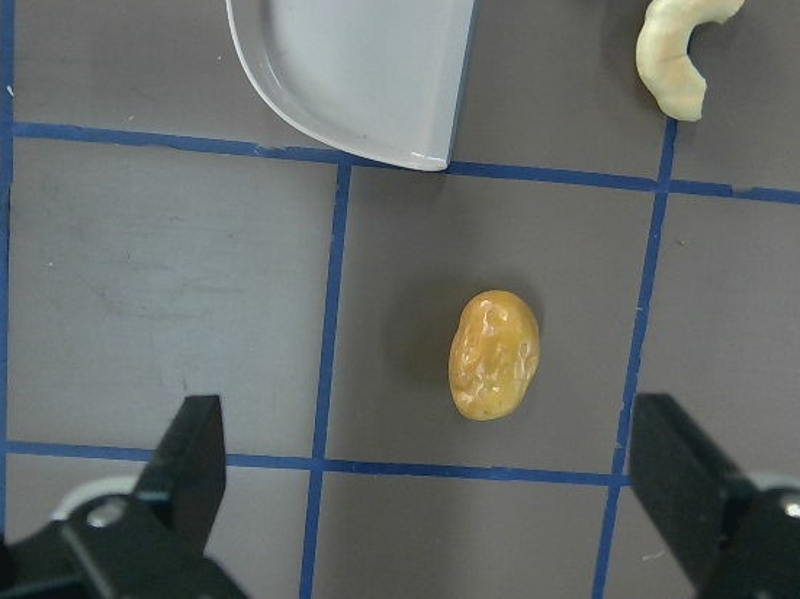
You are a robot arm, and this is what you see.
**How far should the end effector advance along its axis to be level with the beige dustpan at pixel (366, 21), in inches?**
~13.7 inches

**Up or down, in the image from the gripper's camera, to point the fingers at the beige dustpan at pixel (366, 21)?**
up

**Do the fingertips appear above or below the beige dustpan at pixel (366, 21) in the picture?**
below

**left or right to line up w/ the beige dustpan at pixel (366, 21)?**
left

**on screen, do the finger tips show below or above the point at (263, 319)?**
below

